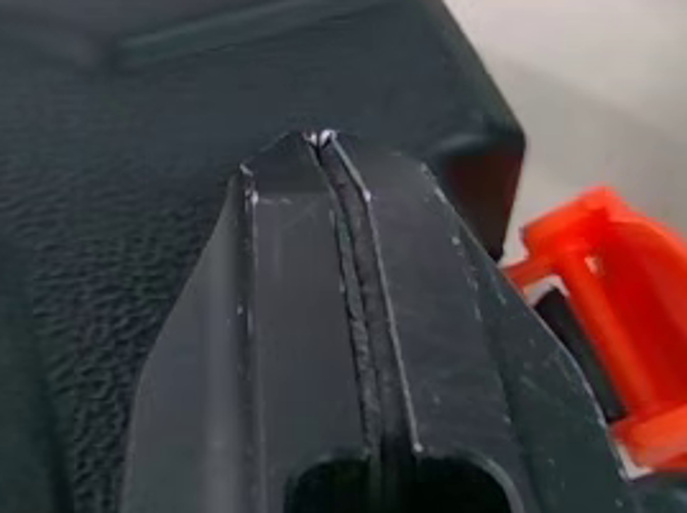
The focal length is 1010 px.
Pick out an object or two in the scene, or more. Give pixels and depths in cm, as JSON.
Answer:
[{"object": "latch", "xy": [634, 333], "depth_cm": 11.8}]

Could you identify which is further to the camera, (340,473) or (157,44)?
(157,44)

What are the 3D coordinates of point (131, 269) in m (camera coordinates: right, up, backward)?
(-0.019, -0.001, -0.093)

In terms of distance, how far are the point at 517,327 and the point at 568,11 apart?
14.4 centimetres

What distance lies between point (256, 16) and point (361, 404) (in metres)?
0.058

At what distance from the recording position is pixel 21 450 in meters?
0.083

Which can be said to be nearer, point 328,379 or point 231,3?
point 328,379

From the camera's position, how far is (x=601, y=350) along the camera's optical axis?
11.8 centimetres

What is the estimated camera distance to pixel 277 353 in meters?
0.065

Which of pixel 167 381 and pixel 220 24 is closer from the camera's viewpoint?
pixel 167 381

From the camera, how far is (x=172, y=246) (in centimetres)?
9.5

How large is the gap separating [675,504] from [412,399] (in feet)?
0.098

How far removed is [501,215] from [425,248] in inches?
1.90

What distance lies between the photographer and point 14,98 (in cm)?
9.8

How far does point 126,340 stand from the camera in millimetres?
89

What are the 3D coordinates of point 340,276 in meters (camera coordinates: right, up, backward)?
(0.000, -0.001, -0.070)

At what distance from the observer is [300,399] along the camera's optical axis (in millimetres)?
62

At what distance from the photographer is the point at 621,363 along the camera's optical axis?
0.384ft
